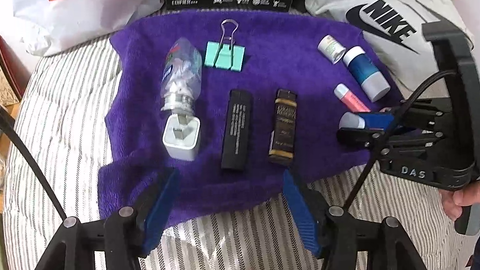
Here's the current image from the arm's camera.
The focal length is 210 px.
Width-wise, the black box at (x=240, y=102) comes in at 21 millimetres.
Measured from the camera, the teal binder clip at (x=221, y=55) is 216 millimetres away.
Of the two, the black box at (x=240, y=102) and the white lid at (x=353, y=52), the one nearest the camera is the black box.
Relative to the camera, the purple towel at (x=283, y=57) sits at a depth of 248 millimetres.
